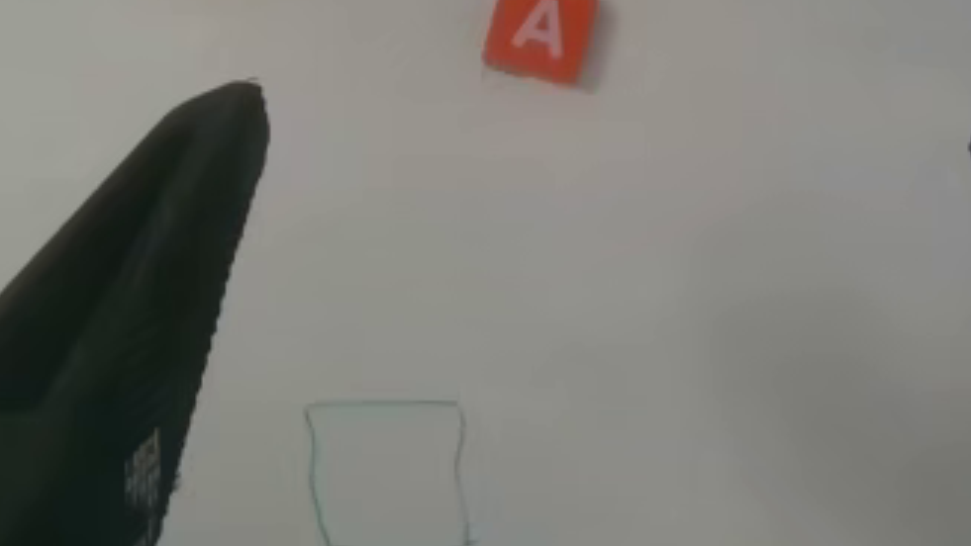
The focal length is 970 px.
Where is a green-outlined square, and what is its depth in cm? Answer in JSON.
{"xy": [384, 440], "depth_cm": 31.0}
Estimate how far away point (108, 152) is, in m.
0.314
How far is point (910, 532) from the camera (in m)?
0.309
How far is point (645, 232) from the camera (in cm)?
31.3
